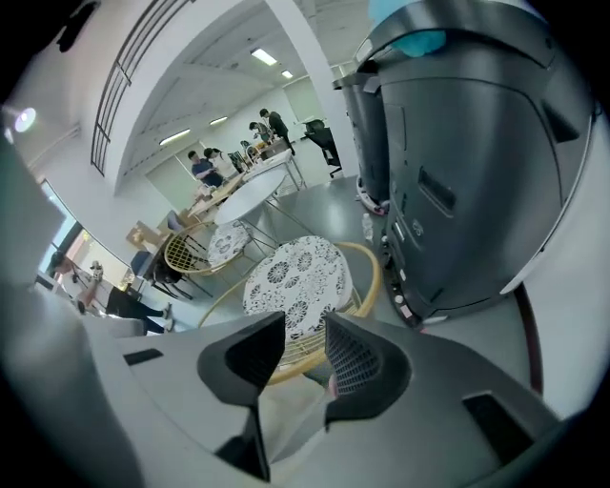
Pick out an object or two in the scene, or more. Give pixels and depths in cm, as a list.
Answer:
- cushion (294, 281): 53.0 cm

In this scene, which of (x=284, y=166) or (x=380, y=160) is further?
(x=284, y=166)

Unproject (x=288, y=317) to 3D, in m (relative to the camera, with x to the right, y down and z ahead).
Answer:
(-0.052, 0.235, 0.421)

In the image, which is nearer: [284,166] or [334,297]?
[334,297]

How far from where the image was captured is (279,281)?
22.02 inches

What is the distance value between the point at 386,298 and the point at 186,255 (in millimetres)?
1784

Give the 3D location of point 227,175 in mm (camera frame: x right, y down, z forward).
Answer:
(-1601, -1380, 2622)

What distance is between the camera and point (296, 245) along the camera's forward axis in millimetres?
631

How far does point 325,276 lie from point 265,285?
10.05 inches

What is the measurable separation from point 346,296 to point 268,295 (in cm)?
29.4

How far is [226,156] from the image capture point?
8.443 ft

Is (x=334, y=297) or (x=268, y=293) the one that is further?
(x=268, y=293)

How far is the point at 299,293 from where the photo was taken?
18.98 inches

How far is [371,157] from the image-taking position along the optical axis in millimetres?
863

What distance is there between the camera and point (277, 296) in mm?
508

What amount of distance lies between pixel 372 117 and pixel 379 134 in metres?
0.113

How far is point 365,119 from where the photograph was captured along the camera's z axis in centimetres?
68.8

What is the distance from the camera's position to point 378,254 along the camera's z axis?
91.9 cm
